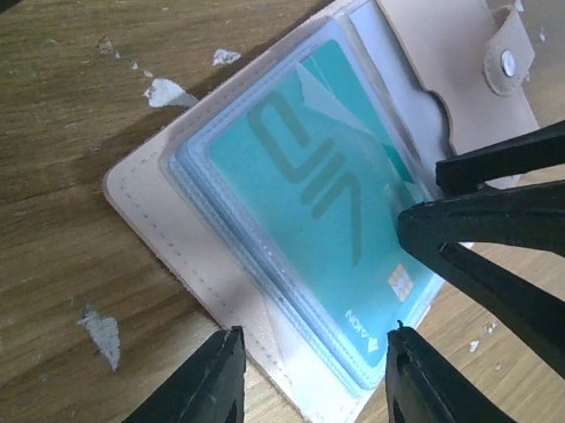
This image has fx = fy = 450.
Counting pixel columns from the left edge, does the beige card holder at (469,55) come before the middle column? No.
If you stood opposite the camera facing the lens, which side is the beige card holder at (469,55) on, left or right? Left.
